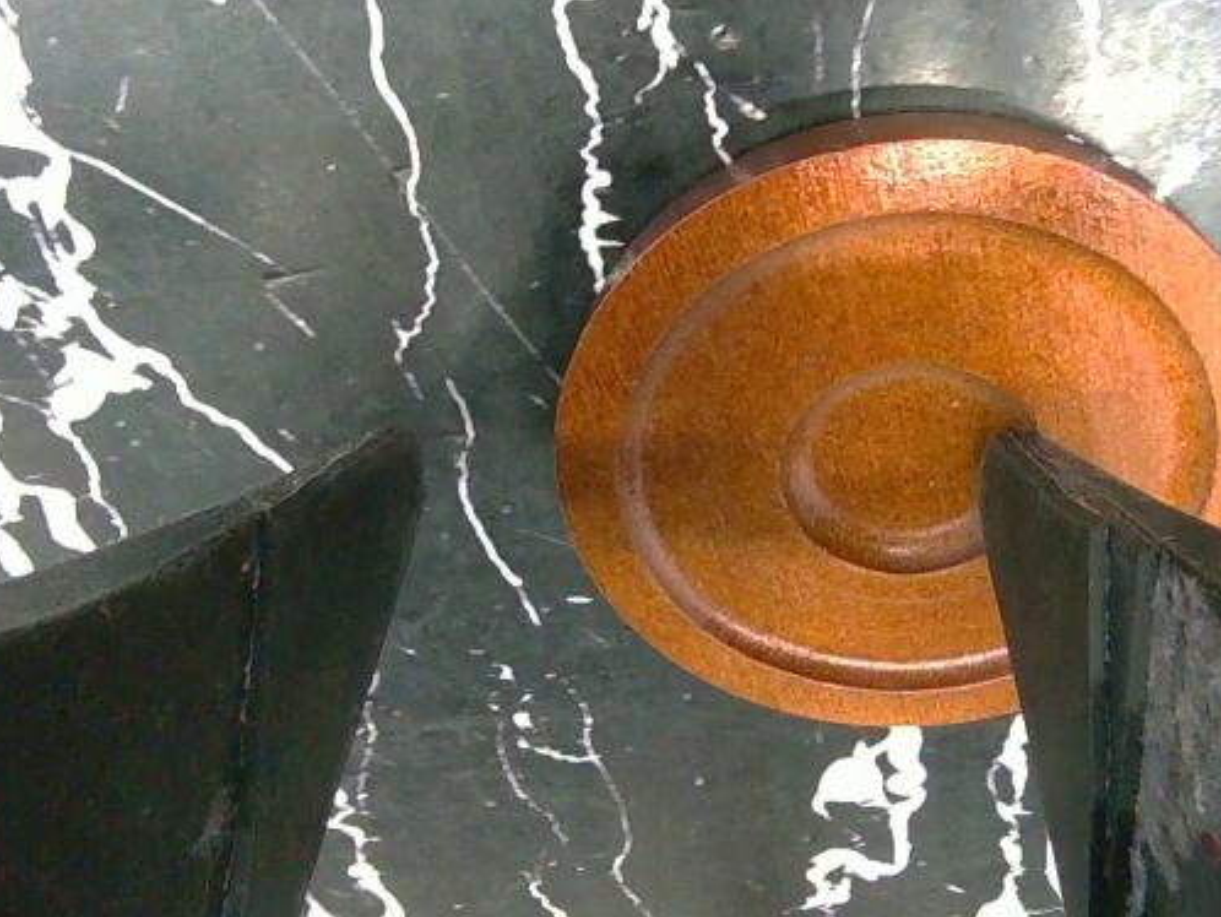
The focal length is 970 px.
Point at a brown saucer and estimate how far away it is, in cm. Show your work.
Location: (802, 361)
Endpoints: (628, 617), (1174, 213)
Size in the image = sqrt((1174 - 628)**2 + (617 - 213)**2) = 679 px
Physical size ~ 10.5 cm
Depth = focal length * physical size / size in the image = 970 * 10.5 / 679 = 15.0 cm
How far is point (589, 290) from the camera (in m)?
0.147
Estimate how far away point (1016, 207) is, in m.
0.126
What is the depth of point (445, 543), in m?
0.172
